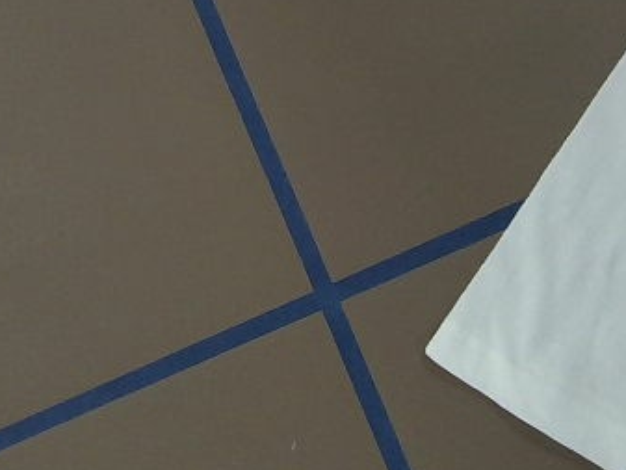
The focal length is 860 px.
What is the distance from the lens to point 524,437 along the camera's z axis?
399 millimetres

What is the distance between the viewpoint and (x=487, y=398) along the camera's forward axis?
1.326ft

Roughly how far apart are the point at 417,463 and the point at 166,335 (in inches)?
5.43

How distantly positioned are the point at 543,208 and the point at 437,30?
0.339 ft

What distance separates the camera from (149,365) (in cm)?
43.6

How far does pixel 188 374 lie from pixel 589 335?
0.19m

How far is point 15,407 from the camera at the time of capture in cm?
44.6

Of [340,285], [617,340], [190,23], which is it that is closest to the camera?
[617,340]

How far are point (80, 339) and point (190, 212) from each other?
85 millimetres

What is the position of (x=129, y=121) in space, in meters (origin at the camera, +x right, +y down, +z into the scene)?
(-0.096, -0.059, 0.453)

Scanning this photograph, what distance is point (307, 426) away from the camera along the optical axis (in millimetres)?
418

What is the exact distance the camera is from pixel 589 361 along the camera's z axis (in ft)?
1.30

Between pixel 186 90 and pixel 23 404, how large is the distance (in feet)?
0.59

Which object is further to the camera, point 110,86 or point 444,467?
point 110,86

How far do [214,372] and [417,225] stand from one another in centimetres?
12.3

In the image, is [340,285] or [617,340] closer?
[617,340]

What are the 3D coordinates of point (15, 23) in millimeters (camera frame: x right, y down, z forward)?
(-161, -115, 471)

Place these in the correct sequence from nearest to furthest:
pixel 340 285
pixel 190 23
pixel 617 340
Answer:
pixel 617 340
pixel 340 285
pixel 190 23

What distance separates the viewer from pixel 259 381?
425 mm

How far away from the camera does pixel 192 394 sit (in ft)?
1.41

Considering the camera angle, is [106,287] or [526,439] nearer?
[526,439]

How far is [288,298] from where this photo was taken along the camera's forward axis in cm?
42.7

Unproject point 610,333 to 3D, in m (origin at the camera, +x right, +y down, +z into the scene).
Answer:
(0.137, 0.045, 0.397)
